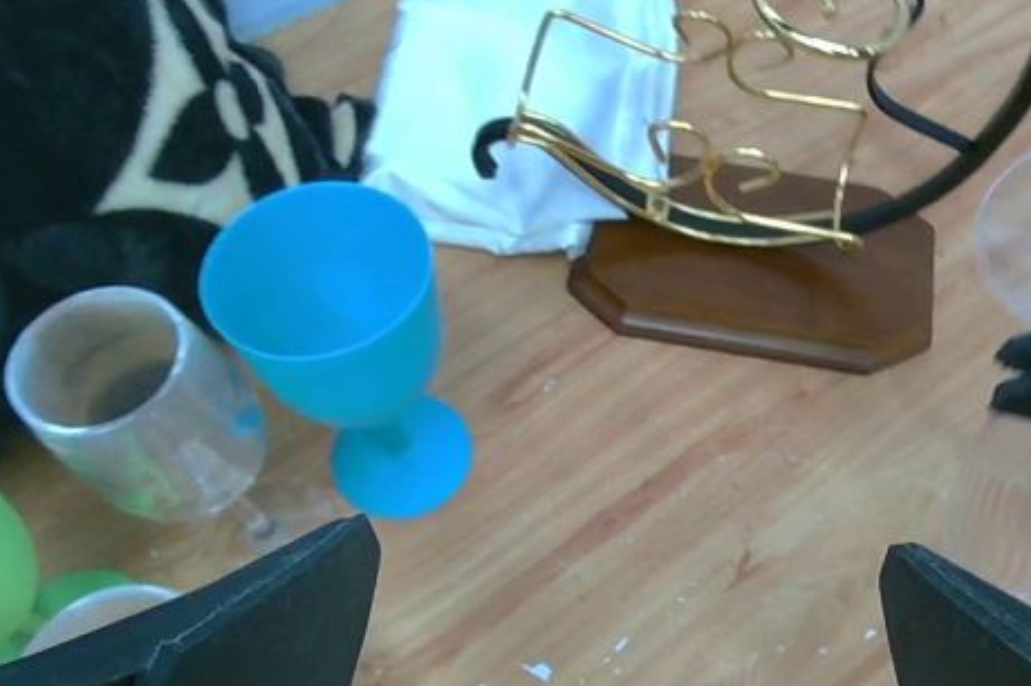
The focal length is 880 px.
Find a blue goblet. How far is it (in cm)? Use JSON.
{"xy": [319, 281], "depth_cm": 37.3}
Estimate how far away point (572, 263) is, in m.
0.524
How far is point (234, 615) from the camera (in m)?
0.101
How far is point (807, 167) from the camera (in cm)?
57.7
